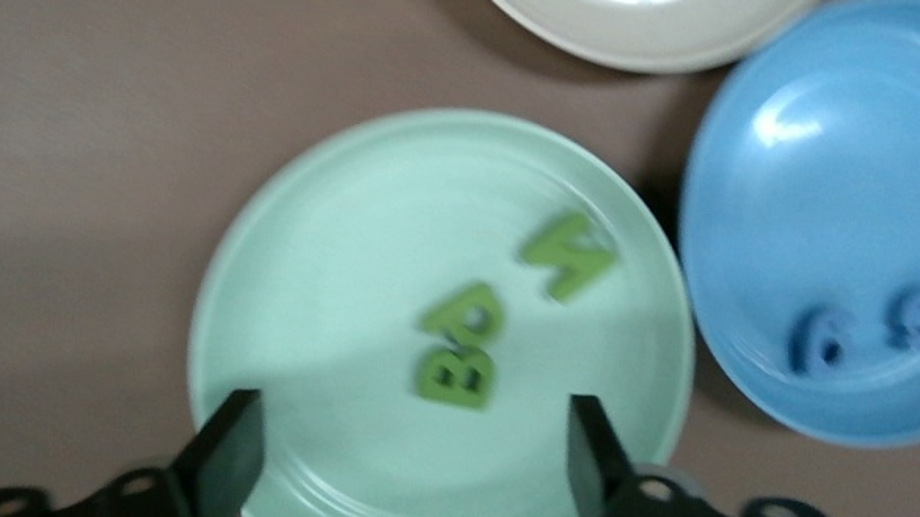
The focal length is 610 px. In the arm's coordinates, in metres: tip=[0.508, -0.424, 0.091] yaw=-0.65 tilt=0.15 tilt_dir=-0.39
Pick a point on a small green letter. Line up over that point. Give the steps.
Small green letter: at (580, 263)
Spot straight below the gripper: (397, 338)
Offset right in the image ≈ 0.077 m
Offset up in the image ≈ 0.029 m
Image right, in the arm's axes = (cos(yaw), sin(yaw)) = (cos(-0.65), sin(-0.65)) = (0.796, -0.605)
Image up, in the arm's axes = (-sin(yaw), cos(yaw)) = (0.605, 0.796)
Move = offset right * image right + offset up * image up = 0.077 * (0.796, -0.605) + 0.029 * (0.605, 0.796) = (0.079, -0.024) m
Target = tip + move = (0.508, -0.424) + (0.079, -0.024) = (0.587, -0.448) m
Distance to move = sqrt(0.079^2 + (-0.024)^2) = 0.083 m
Lined up before the move (within 0.02 m)? 0.083 >= 0.02, so no
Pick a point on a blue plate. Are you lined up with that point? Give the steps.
Blue plate: at (817, 220)
Spot straight below the gripper: (397, 338)
Offset right in the image ≈ 0.197 m
Offset up in the image ≈ 0.043 m
Image right, in the arm's axes = (cos(yaw), sin(yaw)) = (cos(-0.65), sin(-0.65)) = (0.796, -0.605)
Image up, in the arm's axes = (-sin(yaw), cos(yaw)) = (0.605, 0.796)
Move = offset right * image right + offset up * image up = 0.197 * (0.796, -0.605) + 0.043 * (0.605, 0.796) = (0.183, -0.085) m
Target = tip + move = (0.508, -0.424) + (0.183, -0.085) = (0.691, -0.509) m
Distance to move = sqrt(0.183^2 + (-0.085)^2) = 0.202 m
Lined up (within 0.02 m)? 0.202 >= 0.02, so no
